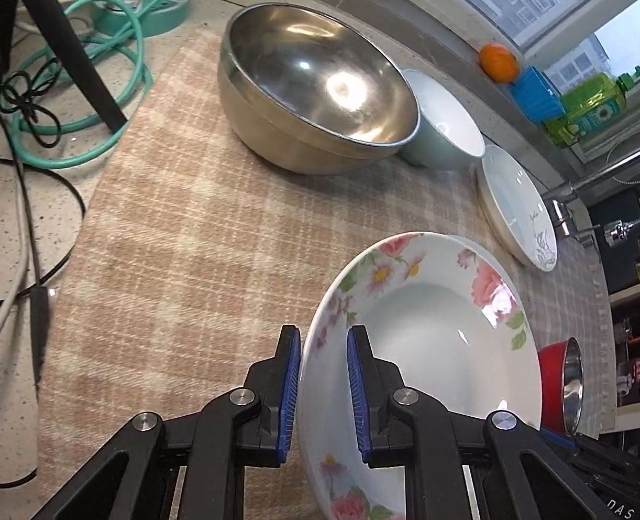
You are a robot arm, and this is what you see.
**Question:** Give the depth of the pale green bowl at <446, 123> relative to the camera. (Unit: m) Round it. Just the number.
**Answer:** 0.30

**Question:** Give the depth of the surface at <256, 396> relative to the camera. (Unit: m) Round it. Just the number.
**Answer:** 0.08

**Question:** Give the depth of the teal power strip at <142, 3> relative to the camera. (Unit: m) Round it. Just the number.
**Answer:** 0.21

